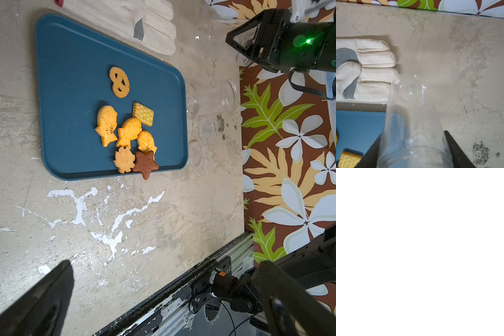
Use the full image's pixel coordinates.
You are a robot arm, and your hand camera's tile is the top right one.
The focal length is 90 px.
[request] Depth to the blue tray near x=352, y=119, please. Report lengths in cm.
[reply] 21.0cm
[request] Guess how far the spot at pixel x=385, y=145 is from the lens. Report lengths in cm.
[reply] 6.3cm
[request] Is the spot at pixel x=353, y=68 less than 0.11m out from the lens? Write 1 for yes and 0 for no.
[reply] 0
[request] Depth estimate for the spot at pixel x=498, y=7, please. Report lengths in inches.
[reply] 10.1in
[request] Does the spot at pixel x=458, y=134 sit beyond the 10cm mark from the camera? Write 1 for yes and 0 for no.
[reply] 1
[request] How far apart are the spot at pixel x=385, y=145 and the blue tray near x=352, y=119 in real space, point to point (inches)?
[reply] 8.0in
